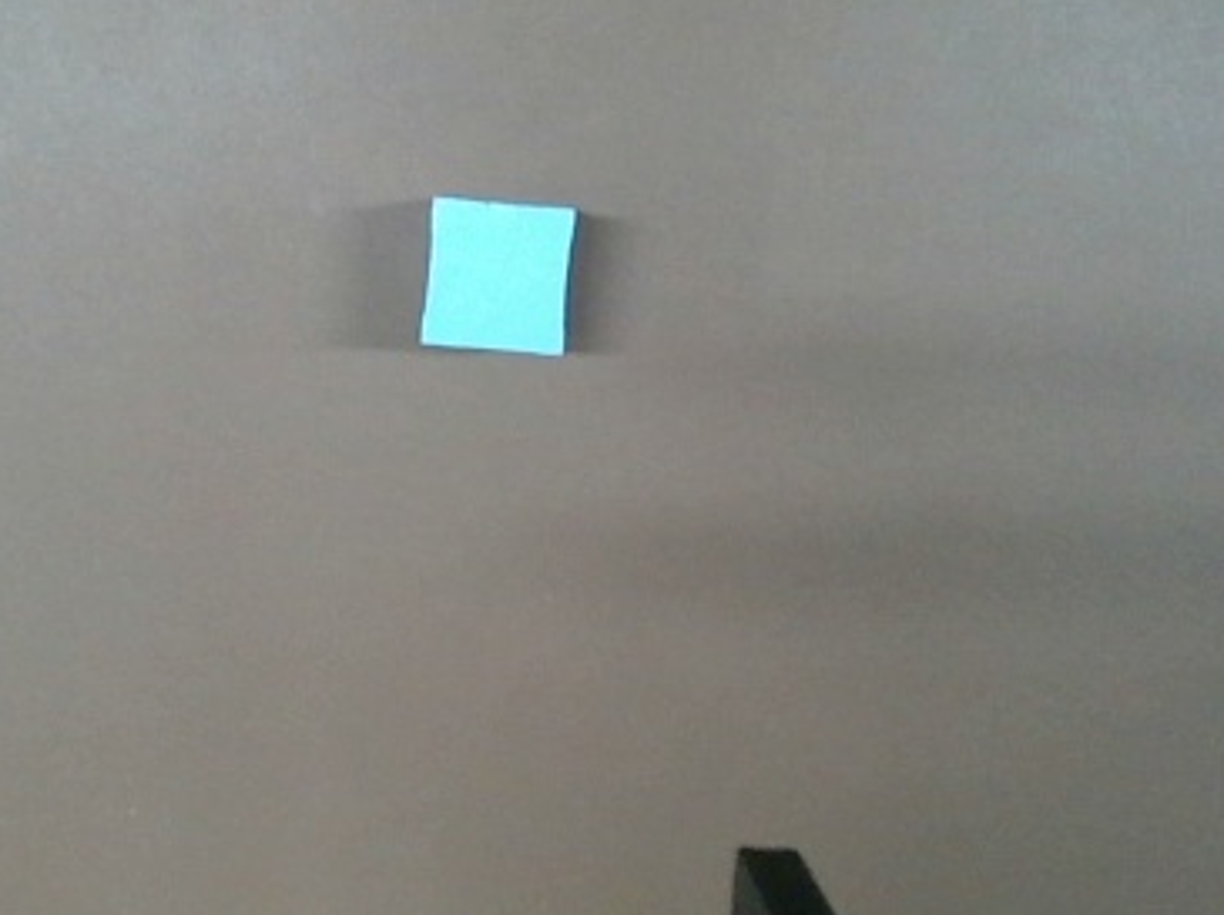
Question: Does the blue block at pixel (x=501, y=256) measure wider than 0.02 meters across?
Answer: Yes.

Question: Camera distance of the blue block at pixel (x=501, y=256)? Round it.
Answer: About 54 centimeters.

